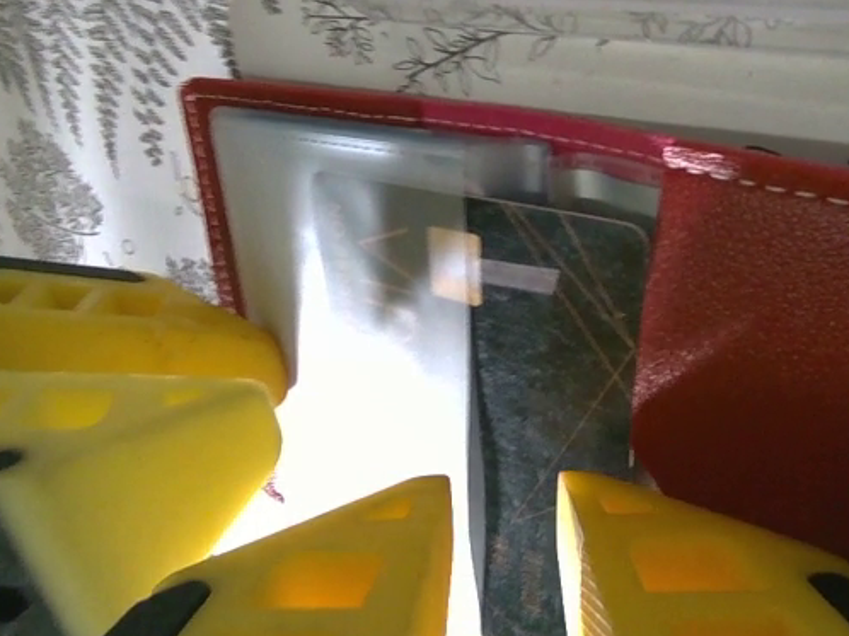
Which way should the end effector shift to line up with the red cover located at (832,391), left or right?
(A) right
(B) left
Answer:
A
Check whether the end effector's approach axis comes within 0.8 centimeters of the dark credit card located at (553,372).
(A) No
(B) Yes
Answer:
A
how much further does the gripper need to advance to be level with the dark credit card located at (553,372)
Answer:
7 millimeters
